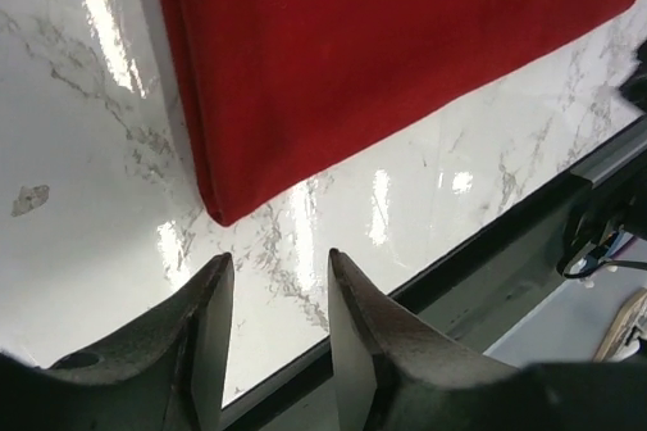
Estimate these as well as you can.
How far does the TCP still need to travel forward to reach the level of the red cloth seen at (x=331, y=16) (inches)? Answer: 2
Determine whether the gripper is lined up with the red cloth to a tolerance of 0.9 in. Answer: No
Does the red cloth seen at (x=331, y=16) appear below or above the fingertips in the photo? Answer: Above
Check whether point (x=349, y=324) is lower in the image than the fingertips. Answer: Yes
